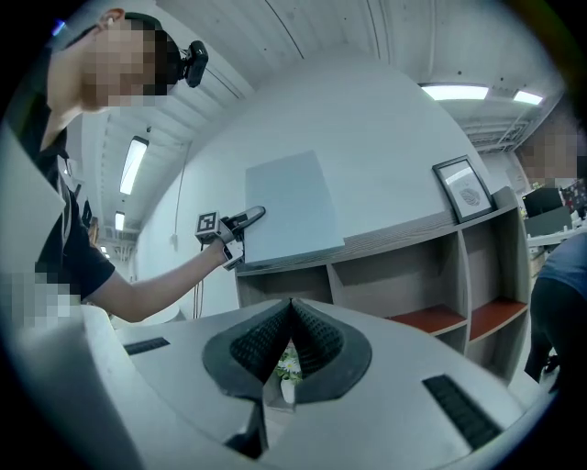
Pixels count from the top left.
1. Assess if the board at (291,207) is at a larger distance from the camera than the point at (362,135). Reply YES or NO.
NO
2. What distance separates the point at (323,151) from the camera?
roughly 20.1 in
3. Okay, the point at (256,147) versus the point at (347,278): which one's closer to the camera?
the point at (347,278)
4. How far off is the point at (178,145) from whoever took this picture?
roughly 53.4 in
